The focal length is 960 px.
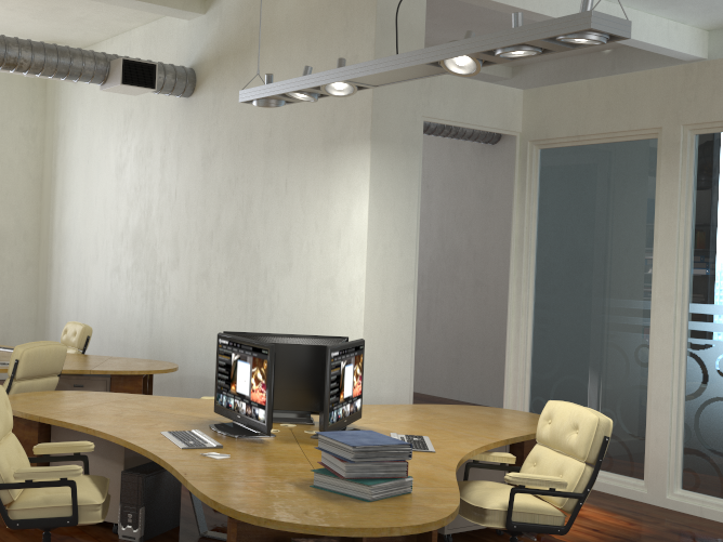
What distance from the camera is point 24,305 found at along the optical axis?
12859mm

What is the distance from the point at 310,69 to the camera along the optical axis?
254 inches

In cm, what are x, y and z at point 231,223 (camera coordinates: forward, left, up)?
(926, 127, 46)

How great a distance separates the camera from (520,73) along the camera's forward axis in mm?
12722

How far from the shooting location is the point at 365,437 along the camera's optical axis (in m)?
4.41

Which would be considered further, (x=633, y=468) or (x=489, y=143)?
(x=489, y=143)

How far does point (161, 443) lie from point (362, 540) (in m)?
1.54

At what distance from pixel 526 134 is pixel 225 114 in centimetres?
288

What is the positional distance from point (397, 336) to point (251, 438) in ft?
9.01

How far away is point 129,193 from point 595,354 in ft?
18.2

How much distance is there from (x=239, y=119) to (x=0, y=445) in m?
5.08

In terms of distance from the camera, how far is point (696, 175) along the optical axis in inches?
304

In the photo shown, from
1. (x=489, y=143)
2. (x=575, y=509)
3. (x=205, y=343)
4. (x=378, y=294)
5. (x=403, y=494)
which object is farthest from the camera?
(x=489, y=143)

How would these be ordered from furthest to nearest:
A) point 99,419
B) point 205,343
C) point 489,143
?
point 489,143
point 205,343
point 99,419

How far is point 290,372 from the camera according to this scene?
20.0ft

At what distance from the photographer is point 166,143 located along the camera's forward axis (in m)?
10.3

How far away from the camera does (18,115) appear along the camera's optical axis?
12.7 meters

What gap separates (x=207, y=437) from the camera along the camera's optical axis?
17.3ft

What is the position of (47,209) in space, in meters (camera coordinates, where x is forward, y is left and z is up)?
(12.82, 4.33, 0.85)

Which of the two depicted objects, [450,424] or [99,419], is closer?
[99,419]

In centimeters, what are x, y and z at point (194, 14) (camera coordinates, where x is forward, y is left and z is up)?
(976, 173, 266)

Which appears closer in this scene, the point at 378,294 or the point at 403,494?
the point at 403,494

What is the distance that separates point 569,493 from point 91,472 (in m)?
2.88
